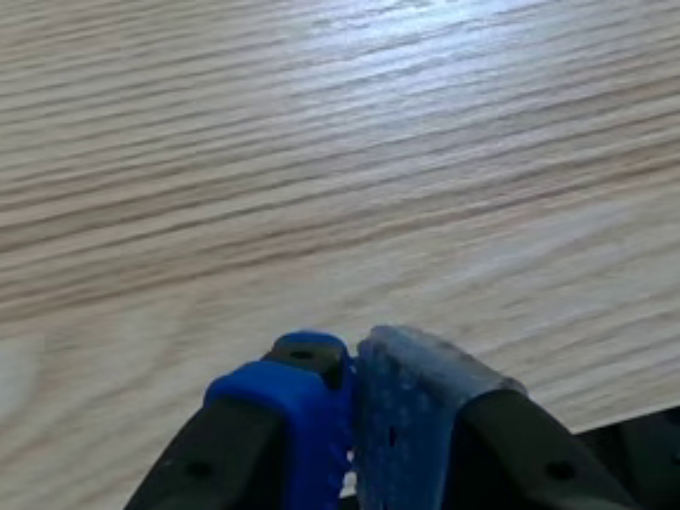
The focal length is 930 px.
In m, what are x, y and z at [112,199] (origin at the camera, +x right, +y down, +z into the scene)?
(-0.035, -0.008, 0.140)

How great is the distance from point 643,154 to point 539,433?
74mm

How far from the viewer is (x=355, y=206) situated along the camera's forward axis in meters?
0.146

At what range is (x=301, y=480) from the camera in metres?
0.108

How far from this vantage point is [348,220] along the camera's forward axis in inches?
5.73

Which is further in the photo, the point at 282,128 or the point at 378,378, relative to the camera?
the point at 282,128

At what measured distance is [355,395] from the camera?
0.419 ft

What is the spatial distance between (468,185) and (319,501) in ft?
0.192

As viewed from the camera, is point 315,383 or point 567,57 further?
point 567,57

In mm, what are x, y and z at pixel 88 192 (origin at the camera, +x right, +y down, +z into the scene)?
(-38, -9, 140)

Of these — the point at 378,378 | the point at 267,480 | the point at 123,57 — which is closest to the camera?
the point at 267,480

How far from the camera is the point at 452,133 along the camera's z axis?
152mm

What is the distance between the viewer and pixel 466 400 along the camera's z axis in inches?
4.07

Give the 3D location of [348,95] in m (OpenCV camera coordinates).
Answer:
(0.001, -0.025, 0.150)

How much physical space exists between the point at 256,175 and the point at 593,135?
5.6 centimetres

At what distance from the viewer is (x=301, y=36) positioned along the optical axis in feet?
0.496

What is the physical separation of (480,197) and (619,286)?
0.086 ft

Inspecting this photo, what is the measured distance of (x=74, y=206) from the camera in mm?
139

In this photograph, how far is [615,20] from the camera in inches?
6.33

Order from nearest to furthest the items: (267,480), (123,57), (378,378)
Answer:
1. (267,480)
2. (378,378)
3. (123,57)

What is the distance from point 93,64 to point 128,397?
0.052 m

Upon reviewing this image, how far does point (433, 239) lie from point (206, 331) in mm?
38

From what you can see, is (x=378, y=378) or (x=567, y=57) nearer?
(x=378, y=378)
